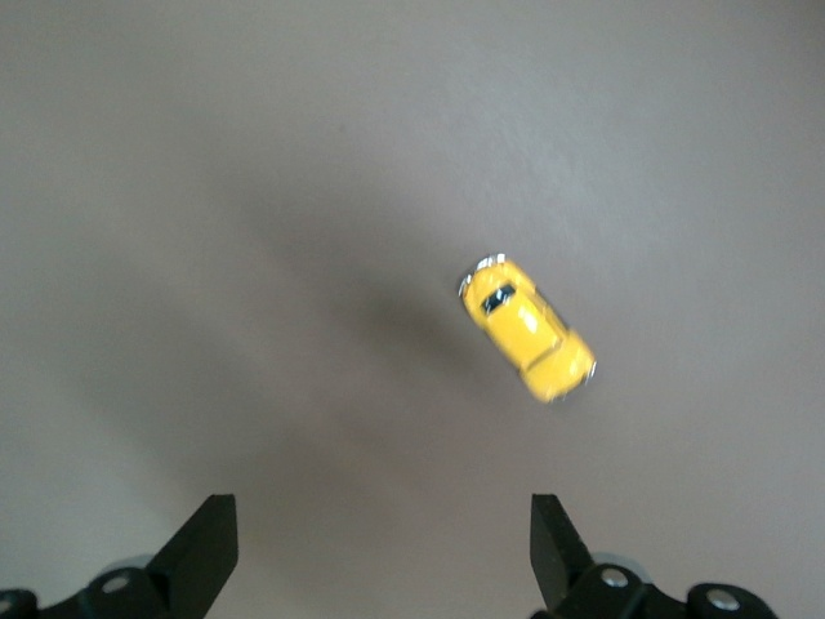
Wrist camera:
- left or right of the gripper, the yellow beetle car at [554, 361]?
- Right
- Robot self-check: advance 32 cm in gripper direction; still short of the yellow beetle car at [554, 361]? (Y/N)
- N
